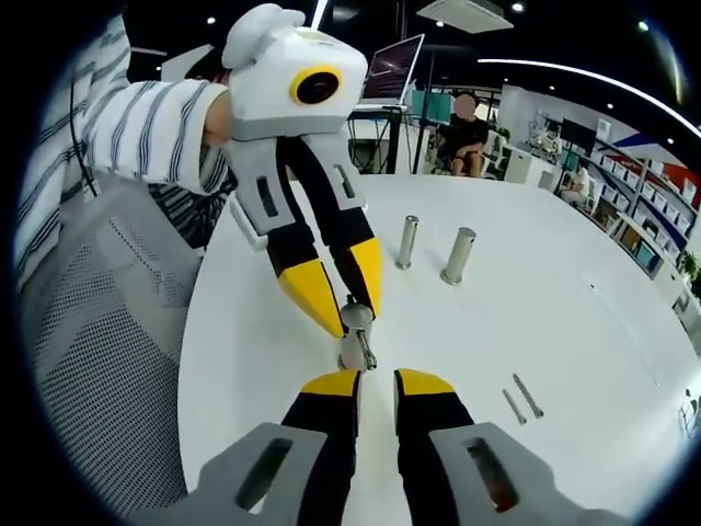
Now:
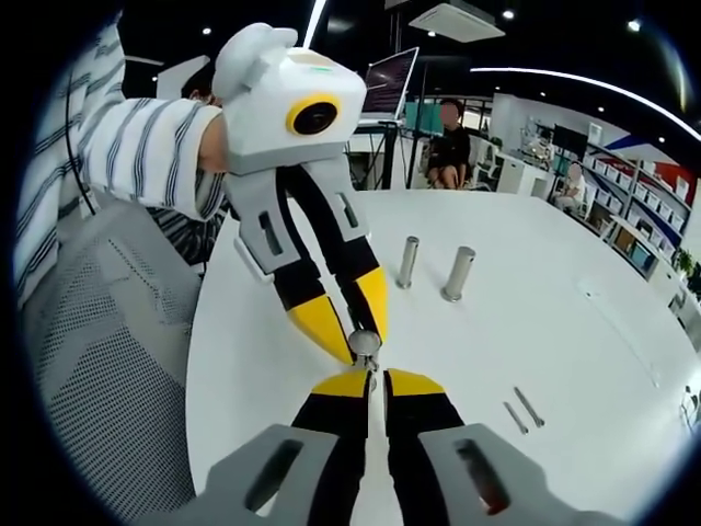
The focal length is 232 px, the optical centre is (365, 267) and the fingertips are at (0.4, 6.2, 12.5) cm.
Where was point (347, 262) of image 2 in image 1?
[342, 230]
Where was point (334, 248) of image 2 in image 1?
[330, 216]
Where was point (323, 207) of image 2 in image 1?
[321, 177]
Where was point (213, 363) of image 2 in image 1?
[209, 340]
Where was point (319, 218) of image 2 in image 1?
[319, 191]
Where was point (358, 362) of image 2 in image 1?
[349, 335]
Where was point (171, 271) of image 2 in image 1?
[172, 252]
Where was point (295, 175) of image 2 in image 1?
[295, 147]
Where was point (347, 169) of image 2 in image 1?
[347, 144]
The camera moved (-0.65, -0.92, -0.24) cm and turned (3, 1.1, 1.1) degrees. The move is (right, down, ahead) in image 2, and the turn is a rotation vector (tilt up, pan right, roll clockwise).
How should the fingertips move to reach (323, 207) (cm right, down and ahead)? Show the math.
In image 1: (321, 177)
Lens distortion: too large to triangulate
Depth by eye ~ 14.1 cm
Right of the camera ~ -2.6 cm
Down from the camera ~ -3.8 cm
Offset = (right, down, depth) - fingertips = (-2.6, -3.8, 14.1) - (0.4, 6.2, 12.5) = (-3.0, -10.0, 1.6) cm
Would closing now pinch that exact spot? no
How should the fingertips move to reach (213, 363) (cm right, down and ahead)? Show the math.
In image 1: (209, 340)
Lens distortion: too large to triangulate
Depth by eye ~ 16.5 cm
Right of the camera ~ -14.0 cm
Down from the camera ~ 8.8 cm
Offset = (right, down, depth) - fingertips = (-14.0, 8.8, 16.5) - (0.4, 6.2, 12.5) = (-14.4, 2.6, 4.0) cm
Would closing now pinch that exact spot? no
